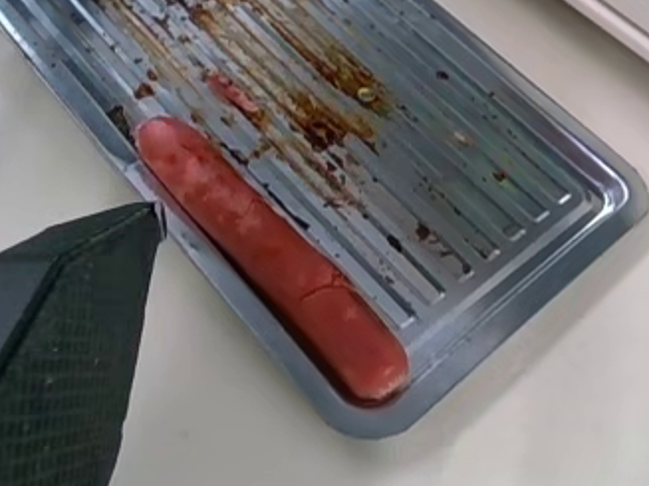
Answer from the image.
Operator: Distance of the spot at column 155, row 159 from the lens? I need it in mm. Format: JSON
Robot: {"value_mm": 248}
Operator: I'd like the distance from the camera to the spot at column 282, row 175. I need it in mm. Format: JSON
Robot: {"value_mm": 266}
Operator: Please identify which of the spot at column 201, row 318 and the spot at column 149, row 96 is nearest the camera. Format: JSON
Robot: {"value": "spot at column 201, row 318"}
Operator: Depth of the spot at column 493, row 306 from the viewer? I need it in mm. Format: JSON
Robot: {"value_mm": 242}
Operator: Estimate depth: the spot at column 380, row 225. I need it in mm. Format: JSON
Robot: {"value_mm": 259}
